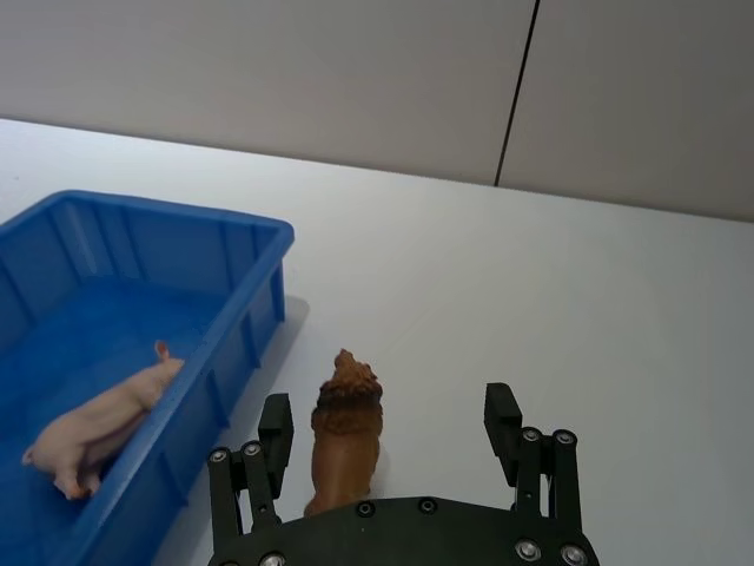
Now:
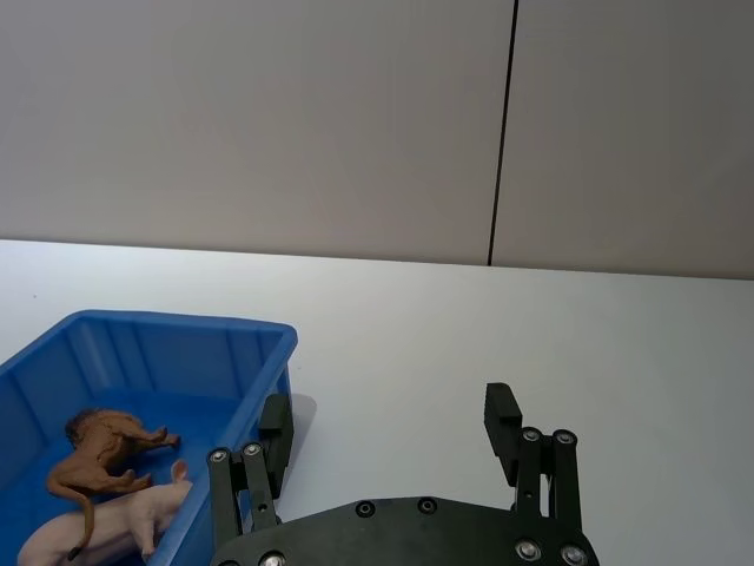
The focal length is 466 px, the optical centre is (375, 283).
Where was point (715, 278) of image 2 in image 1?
[723, 219]
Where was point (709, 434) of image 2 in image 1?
[695, 366]
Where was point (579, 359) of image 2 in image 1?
[576, 285]
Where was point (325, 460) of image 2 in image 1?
[315, 360]
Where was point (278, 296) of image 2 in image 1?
[275, 198]
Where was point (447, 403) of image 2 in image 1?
[440, 316]
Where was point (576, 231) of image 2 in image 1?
[590, 157]
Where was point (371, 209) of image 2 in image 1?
[378, 114]
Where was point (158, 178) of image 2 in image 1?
[150, 59]
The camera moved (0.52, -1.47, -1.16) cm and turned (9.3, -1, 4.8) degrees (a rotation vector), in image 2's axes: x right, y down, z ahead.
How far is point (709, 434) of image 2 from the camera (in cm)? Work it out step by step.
Match in image 1: (695, 366)
Lens distortion: small
Without the rotation = (695, 366) rotated by (-9.3, 1, -4.8) degrees = (729, 419)
Parallax in x = 729 - 709 = 20 px
Pixels from centre = 729 - 375 = 354 px
Depth = (focal length * move right - pixels from centre * move ahead) / parallax = (466 * 0.52 - 354 * (-1.16)) / 20 = (242.32 - (-410.64)) / 20 = 652.96 / 20 = 32.6 cm
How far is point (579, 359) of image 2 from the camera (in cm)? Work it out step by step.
Match in image 1: (576, 285)
Lens distortion: small
Without the rotation = (576, 285) rotated by (-9.3, 1, -4.8) degrees = (591, 344)
Parallax in y = 344 - 359 = -15 px
Pixels from centre = 344 - 283 = 61 px
Depth = (focal length * move down - pixels from centre * move ahead) / parallax = (466 * (-1.47) - 61 * (-1.16)) / (-15) = (-685.02 - (-70.76)) / (-15) = -614.26 / (-15) = 41.0 cm
